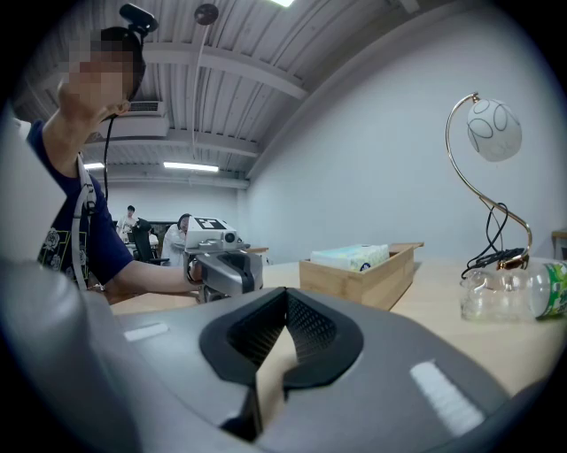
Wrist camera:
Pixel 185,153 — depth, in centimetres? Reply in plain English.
Pixel 185,153 is at a depth of 273.1cm.
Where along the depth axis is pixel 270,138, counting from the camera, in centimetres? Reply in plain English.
In camera coordinates, pixel 270,138 has a depth of 237.0cm.
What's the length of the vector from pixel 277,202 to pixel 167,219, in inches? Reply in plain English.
The real-world distance between pixel 277,202 and pixel 167,219 is approximately 134.6in.
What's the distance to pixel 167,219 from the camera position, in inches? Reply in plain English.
The range from the camera to pixel 167,219 is 126.5in.
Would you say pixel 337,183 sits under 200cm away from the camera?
Yes.
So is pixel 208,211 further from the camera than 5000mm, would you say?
No.
